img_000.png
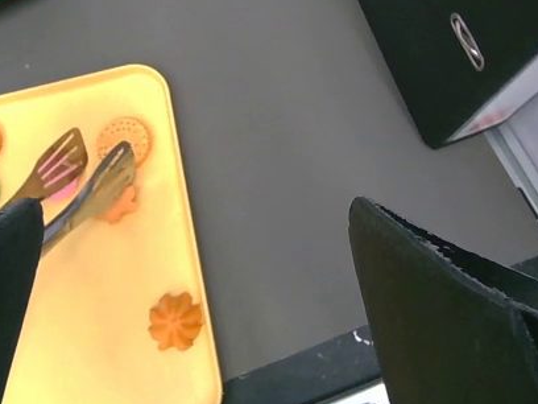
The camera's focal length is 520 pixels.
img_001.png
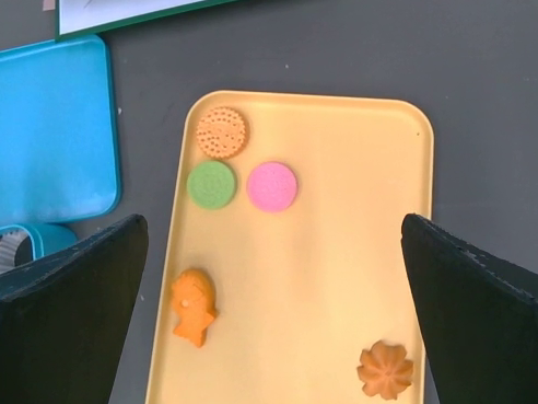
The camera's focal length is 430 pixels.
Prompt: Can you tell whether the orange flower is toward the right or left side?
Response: right

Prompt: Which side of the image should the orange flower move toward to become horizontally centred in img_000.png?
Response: right

